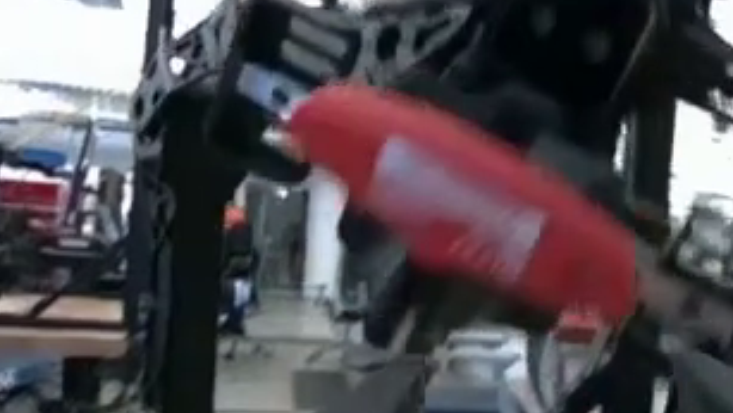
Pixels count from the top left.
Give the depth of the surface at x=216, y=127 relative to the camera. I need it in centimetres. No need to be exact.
Approximately 26 cm
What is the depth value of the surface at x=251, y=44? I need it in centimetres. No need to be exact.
Approximately 25 cm
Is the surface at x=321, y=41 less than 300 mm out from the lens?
Yes
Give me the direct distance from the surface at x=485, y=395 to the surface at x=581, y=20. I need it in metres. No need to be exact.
Approximately 2.66 m
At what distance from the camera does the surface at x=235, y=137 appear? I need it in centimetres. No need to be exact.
Approximately 26 cm
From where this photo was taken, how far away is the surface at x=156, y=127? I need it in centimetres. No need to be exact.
Approximately 54 cm
